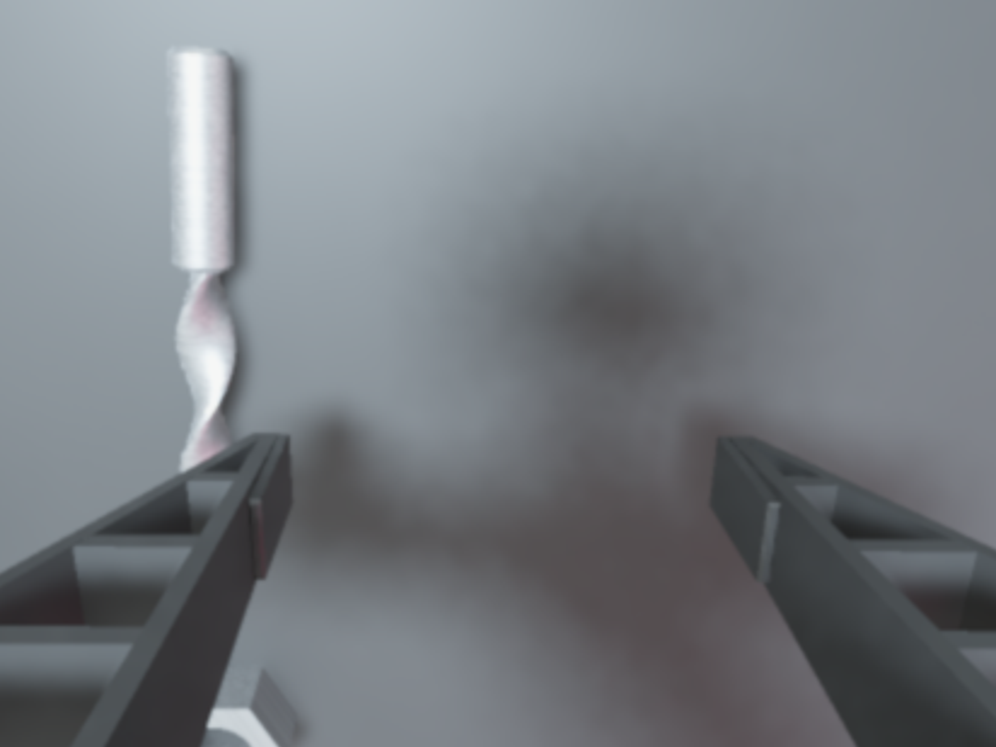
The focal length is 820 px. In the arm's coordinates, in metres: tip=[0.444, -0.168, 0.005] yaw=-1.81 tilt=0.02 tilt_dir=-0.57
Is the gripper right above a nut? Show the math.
Nut: pixel (259, 724)
Where the gripper would land: (490, 397)
Gap right in the picture ≈ -0.047 m
Gap up in the picture ≈ -0.067 m
Picture right, in the arm's axes = (cos(yaw), sin(yaw)) = (cos(-1.81), sin(-1.81)) = (-0.237, -0.972)
Picture up, in the arm's axes = (-sin(yaw), cos(yaw)) = (0.972, -0.237)
Move = gap right · picture right + gap up · picture up = -0.047 · (-0.237, -0.972) + (-0.067) · (0.972, -0.237) = (-0.054, 0.062) m
Goal = tip + move = (0.444, -0.168) + (-0.054, 0.062) = (0.390, -0.106) m
Length of the move = √((-0.054)² + 0.062²) = 0.082 m
Lined up (within 0.02 m)? 0.082 ≥ 0.02, so no
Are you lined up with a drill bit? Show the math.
Drill bit: pixel (204, 233)
Where the gripper would land: (490, 397)
Gap right in the picture ≈ -0.053 m
Gap up in the picture ≈ 0.035 m
Picture right, in the arm's axes = (cos(yaw), sin(yaw)) = (cos(-1.81), sin(-1.81)) = (-0.237, -0.972)
Picture up, in the arm's axes = (-sin(yaw), cos(yaw)) = (0.972, -0.237)
Move = gap right · picture right + gap up · picture up = -0.053 · (-0.237, -0.972) + 0.035 · (0.972, -0.237) = (0.047, 0.043) m
Goal = tip + move = (0.444, -0.168) + (0.047, 0.043) = (0.491, -0.125) m
Length of the move = √(0.047² + 0.043²) = 0.064 m
Lined up (within 0.02 m)? 0.064 ≥ 0.02, so no
